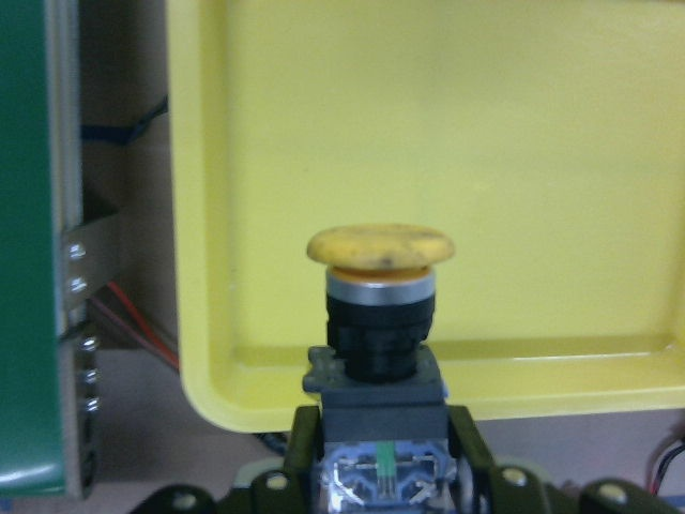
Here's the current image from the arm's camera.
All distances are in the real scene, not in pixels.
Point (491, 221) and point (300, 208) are 0.112 metres apart.
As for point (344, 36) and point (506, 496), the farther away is point (344, 36).
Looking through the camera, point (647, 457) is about 0.343 metres away.
